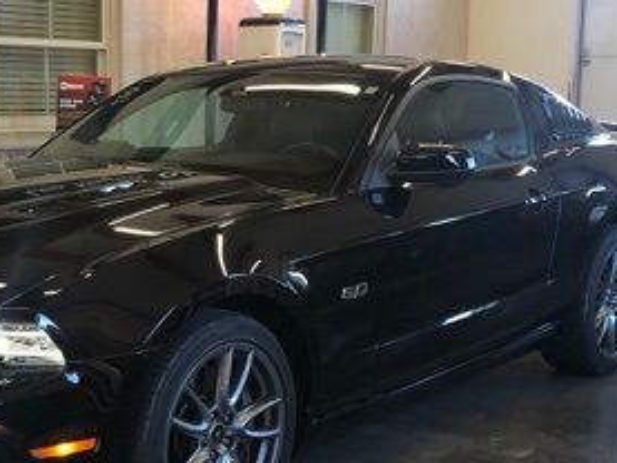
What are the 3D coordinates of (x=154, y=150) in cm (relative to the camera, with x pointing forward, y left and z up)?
(354, 50, 27)

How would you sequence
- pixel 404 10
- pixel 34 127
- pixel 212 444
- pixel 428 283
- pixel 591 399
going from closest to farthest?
pixel 212 444 → pixel 428 283 → pixel 591 399 → pixel 34 127 → pixel 404 10

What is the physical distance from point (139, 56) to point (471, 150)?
4.47m

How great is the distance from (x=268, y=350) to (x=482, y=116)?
149cm

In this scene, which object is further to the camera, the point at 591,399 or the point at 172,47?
the point at 172,47

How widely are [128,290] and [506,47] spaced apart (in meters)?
9.32

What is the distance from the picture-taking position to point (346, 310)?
119 inches

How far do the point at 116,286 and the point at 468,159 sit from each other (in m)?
1.30

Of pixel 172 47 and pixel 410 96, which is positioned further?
pixel 172 47

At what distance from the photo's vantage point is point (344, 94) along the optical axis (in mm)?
3451

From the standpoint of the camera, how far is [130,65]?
765 centimetres

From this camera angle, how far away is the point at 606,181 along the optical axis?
4413mm

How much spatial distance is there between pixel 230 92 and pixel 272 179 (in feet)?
2.00

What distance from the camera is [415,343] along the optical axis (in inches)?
131

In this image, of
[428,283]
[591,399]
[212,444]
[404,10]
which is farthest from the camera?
[404,10]

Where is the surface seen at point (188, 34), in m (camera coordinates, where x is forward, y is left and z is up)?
(8.11, 0.90, 1.47)

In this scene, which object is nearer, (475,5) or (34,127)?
(34,127)

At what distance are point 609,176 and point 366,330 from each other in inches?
69.0

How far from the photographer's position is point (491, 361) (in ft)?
12.5

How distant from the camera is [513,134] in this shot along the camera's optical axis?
4.03m

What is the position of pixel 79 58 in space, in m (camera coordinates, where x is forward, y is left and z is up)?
(7.36, 1.57, 1.18)

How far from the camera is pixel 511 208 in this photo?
12.3ft

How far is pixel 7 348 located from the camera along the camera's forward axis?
2281 mm
